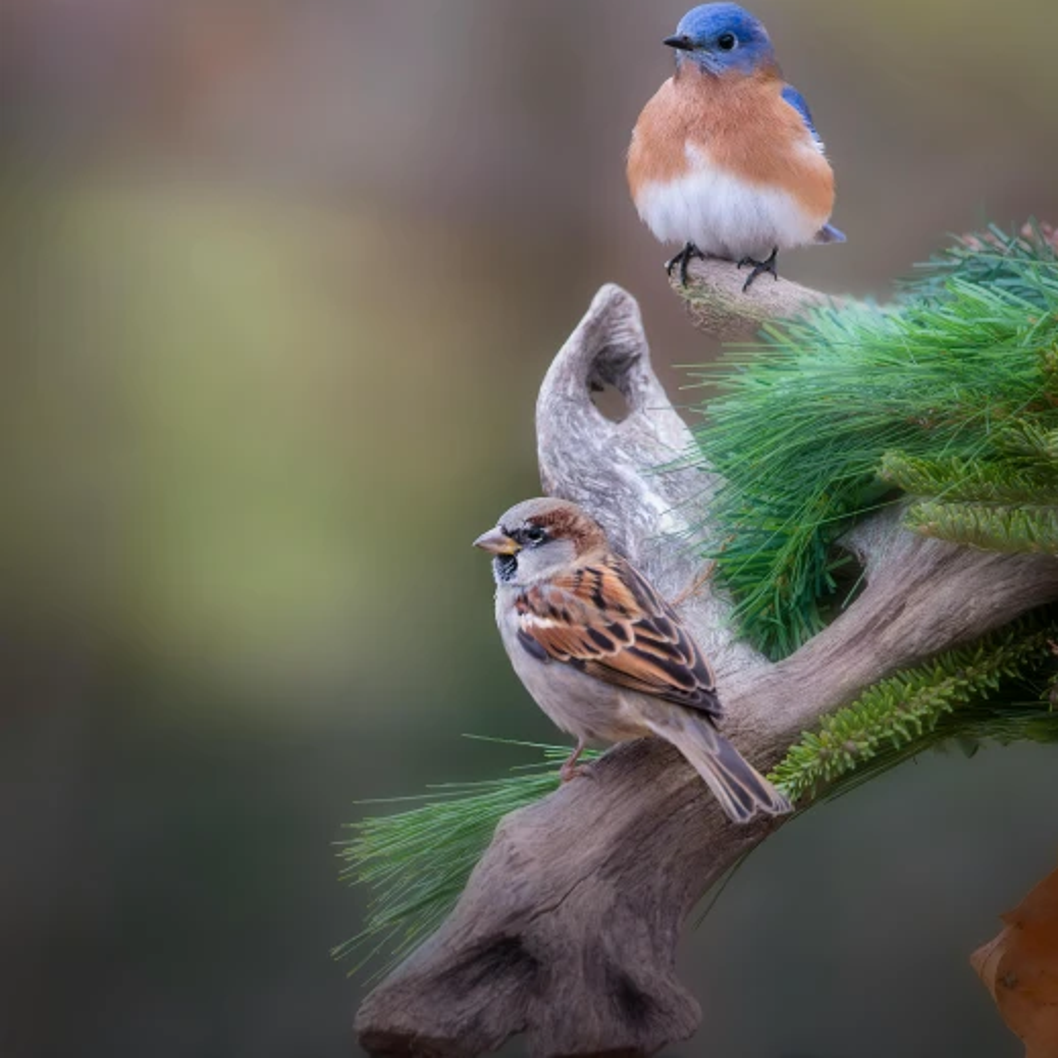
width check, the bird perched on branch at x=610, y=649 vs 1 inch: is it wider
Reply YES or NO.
YES.

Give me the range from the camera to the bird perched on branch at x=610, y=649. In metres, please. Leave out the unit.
0.796

